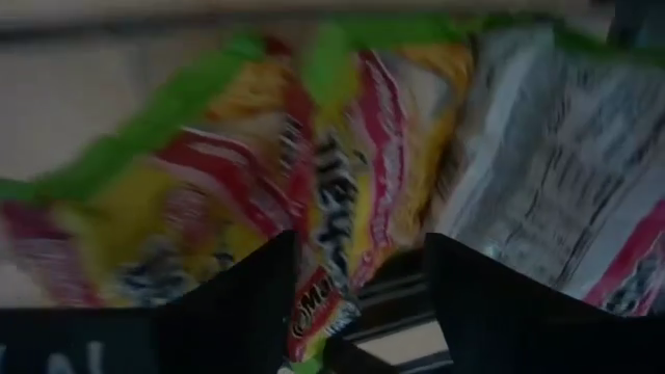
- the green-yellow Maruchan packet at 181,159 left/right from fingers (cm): left 5.4
